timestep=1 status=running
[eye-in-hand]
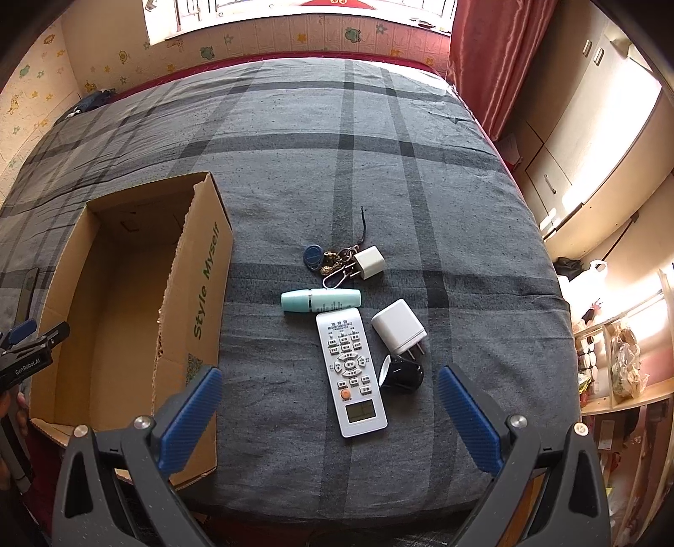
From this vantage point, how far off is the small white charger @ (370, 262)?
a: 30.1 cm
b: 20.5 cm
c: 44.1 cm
a: 30.1 cm
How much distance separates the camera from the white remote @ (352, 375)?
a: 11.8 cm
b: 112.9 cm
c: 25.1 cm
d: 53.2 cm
c: 25.1 cm
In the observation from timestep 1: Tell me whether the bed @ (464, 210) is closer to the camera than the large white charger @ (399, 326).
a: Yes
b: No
b: No
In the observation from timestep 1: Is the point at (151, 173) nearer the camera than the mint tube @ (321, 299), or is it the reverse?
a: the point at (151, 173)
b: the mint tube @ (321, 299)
b: the mint tube @ (321, 299)
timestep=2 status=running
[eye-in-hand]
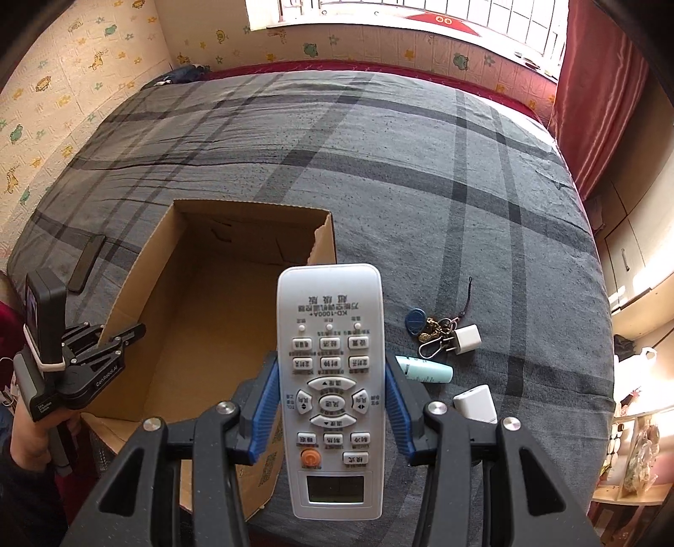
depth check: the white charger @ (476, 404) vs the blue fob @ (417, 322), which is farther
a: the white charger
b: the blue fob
b: the blue fob
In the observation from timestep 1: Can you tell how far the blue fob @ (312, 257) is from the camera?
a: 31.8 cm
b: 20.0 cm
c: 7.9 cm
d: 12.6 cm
a: 31.8 cm
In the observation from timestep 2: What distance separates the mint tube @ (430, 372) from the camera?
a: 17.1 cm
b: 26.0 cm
b: 26.0 cm
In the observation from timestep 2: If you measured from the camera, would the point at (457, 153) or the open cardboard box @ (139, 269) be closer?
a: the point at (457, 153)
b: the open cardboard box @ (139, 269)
b: the open cardboard box @ (139, 269)
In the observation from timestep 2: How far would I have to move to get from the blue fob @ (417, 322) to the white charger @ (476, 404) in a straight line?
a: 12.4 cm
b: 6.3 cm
a: 12.4 cm
